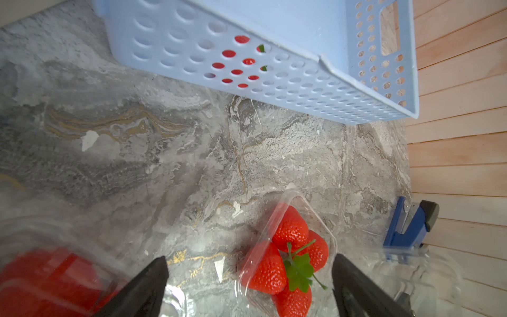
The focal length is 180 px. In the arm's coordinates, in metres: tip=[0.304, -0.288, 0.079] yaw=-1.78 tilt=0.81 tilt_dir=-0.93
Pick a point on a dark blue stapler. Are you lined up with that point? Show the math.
Dark blue stapler: pixel (408, 227)
Where the gripper would land if lowered vertically: (205, 234)
Gap right in the picture ≈ 0.397 m
Gap up in the picture ≈ -0.042 m, after correcting for the viewing angle (in raw pixels, the point is above the landing spot)
Picture right, in the arm's axes = (cos(yaw), sin(yaw)) = (cos(-1.78), sin(-1.78)) = (-0.208, -0.978)
Picture up, in the arm's axes = (-sin(yaw), cos(yaw)) = (0.978, -0.208)
Move = gap right × picture right + gap up × picture up = 0.397 × (-0.208, -0.978) + (-0.042) × (0.978, -0.208) = (-0.124, -0.380) m
Goal = tip + move = (0.304, -0.288) + (-0.124, -0.380) = (0.180, -0.668) m
Length of the move = √((-0.124)² + (-0.380)²) = 0.400 m
Lined up (within 0.02 m)? 0.400 ≥ 0.02, so no
